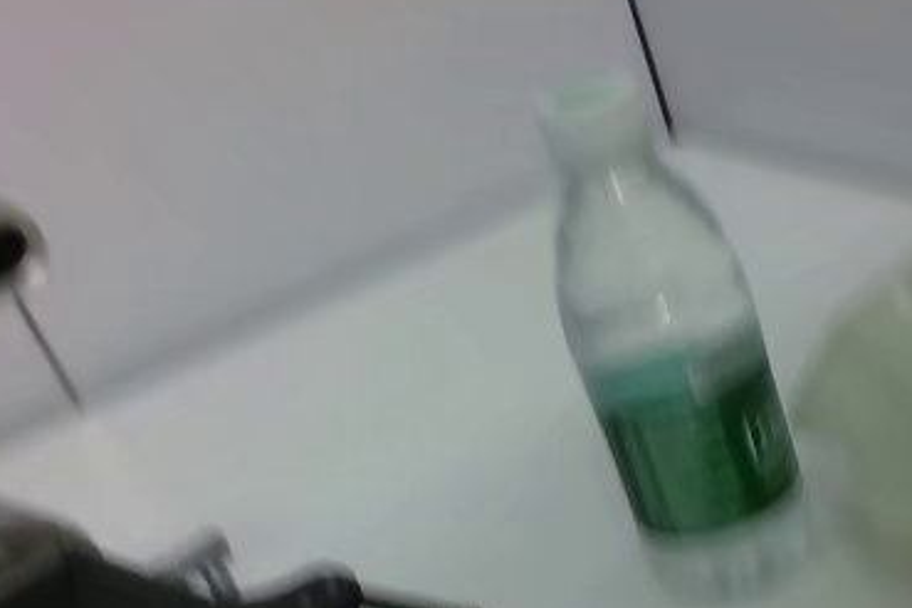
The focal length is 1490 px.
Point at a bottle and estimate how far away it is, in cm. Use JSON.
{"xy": [656, 297], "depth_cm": 43.9}
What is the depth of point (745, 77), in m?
0.85
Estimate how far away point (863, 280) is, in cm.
67.9
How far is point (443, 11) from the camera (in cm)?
86.6
